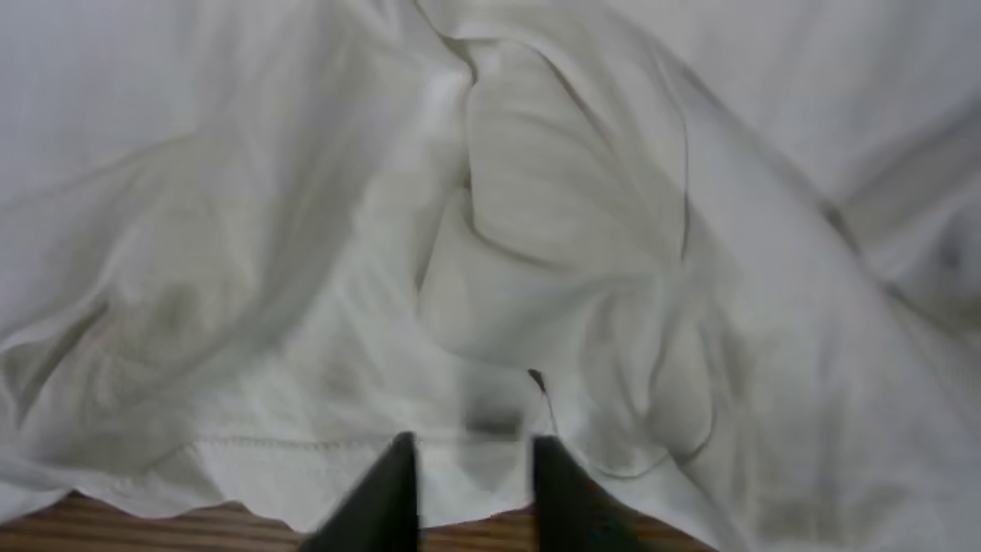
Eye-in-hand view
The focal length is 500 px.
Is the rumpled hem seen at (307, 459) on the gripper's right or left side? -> Hmm, left.
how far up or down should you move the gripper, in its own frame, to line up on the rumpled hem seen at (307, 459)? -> It's 31 millimetres down.
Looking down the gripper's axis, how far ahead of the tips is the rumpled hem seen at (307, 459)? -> About 30 millimetres, forward only.
